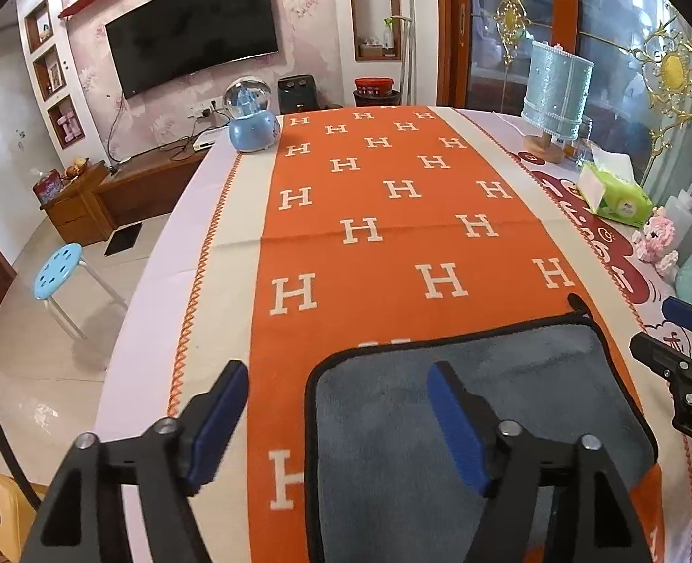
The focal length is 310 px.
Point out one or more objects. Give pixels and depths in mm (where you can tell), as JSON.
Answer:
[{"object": "blue snow globe", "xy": [252, 117], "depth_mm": 498}, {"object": "blue stool", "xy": [59, 273]}, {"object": "grey towel", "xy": [524, 397], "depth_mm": 200}, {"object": "lamp", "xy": [554, 100], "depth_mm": 402}, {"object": "orange table runner", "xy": [386, 229], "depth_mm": 357}]

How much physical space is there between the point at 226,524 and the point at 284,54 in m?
2.086

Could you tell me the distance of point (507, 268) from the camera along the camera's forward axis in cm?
30.7

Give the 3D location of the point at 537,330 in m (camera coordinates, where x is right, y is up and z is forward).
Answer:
(0.180, -0.045, 0.242)

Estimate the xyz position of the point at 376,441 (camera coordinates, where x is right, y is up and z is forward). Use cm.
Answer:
(2.2, -11.1, 19.0)

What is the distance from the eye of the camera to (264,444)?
7.94 inches

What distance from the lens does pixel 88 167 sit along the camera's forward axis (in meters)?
1.513

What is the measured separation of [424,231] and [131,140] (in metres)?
2.340

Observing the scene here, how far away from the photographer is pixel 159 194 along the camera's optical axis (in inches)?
65.44

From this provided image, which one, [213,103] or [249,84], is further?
[213,103]

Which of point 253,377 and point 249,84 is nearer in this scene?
point 253,377

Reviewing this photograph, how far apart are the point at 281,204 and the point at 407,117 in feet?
1.398

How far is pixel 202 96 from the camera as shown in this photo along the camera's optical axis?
1.583m

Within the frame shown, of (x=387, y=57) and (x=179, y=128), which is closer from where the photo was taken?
(x=387, y=57)

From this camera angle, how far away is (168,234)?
0.385 m

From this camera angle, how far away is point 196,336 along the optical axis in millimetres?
269

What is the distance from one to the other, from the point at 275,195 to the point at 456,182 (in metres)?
0.273

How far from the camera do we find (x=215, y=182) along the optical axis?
1.555 feet
